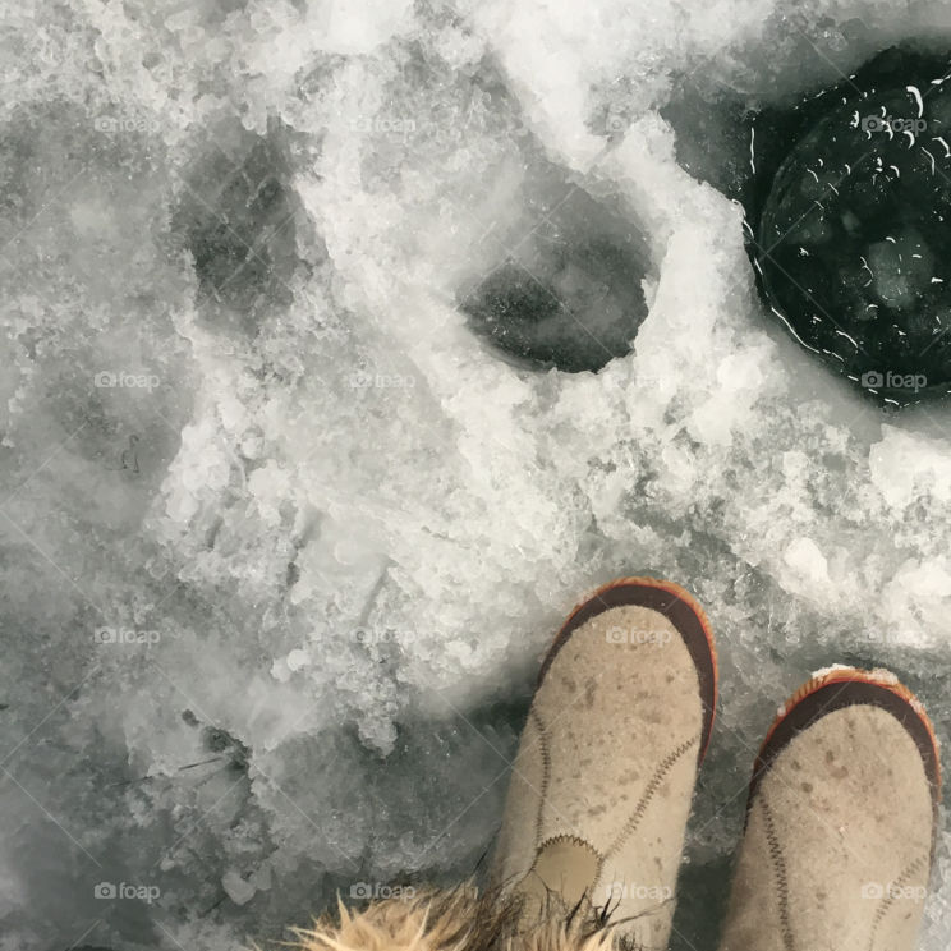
Any idea how wide the cream colored boot at (611, 761) is, in meters?
=> 0.089 meters.
